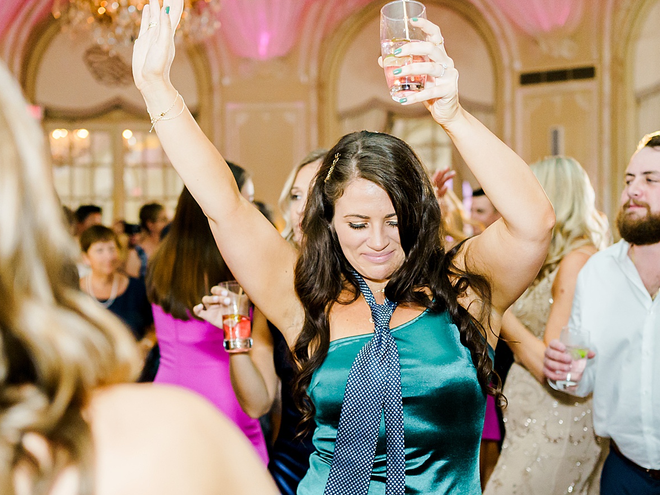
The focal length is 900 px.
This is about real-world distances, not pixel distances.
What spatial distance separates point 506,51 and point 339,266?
8834 mm

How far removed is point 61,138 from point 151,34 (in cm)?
1029

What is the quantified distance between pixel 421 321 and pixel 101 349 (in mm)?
1249

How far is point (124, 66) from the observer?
11436mm

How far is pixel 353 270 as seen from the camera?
2.06m

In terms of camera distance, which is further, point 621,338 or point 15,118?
point 621,338

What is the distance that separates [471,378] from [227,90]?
9.78 metres

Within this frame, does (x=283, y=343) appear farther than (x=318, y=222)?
Yes

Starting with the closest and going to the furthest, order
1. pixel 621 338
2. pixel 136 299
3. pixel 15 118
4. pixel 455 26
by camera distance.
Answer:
1. pixel 15 118
2. pixel 621 338
3. pixel 136 299
4. pixel 455 26

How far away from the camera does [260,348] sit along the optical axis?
277cm

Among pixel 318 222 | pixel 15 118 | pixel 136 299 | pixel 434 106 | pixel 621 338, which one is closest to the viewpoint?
pixel 15 118

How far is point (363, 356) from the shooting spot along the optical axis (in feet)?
6.17

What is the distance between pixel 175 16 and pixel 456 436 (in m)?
1.02

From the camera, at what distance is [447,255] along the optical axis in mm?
2043

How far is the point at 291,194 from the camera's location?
9.90ft

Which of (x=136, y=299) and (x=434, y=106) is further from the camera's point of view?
(x=136, y=299)

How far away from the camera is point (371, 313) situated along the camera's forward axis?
198cm

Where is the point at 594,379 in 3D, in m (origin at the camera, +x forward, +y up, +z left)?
(2.73, -0.40, -0.81)

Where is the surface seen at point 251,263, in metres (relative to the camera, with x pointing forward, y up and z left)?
(1.95, -0.04, 0.17)

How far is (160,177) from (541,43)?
16.2ft

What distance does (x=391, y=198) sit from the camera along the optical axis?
6.48ft

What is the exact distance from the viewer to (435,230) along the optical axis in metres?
2.03

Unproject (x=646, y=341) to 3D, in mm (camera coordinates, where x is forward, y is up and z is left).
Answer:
(2618, -276, -921)
